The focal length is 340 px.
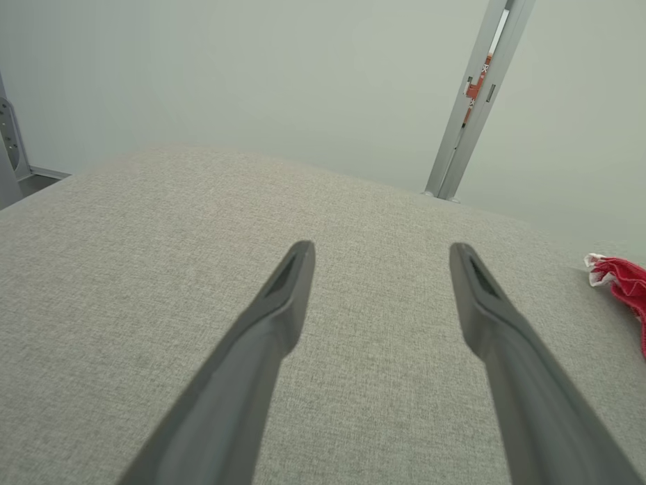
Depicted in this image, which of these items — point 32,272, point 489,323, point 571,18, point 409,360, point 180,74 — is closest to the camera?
point 489,323

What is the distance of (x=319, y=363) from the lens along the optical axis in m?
0.215

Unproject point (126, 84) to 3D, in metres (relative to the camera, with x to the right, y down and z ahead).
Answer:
(-0.420, -0.341, 0.774)

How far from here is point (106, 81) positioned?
778mm

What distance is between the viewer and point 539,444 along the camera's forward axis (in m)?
0.051

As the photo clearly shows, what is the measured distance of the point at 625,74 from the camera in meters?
0.563

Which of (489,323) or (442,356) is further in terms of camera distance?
(442,356)

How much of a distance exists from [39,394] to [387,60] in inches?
27.10

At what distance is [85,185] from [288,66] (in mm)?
472

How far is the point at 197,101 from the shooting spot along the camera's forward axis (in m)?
0.768

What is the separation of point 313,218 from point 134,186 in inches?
7.09

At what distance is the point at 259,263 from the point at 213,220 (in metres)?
0.073

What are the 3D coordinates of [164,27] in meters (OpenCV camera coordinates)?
(-0.311, -0.425, 0.695)

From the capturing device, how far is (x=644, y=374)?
9.05 inches

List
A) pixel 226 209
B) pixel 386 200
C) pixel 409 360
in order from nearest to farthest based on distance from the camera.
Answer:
pixel 409 360 < pixel 226 209 < pixel 386 200

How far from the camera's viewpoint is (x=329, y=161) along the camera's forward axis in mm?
784

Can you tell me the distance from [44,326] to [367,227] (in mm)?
252

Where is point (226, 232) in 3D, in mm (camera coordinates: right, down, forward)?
(-82, -9, 309)

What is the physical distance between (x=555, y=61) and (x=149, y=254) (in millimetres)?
742

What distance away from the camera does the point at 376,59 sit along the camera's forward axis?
0.649 meters

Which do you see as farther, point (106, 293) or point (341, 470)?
point (106, 293)

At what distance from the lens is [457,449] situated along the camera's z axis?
182mm
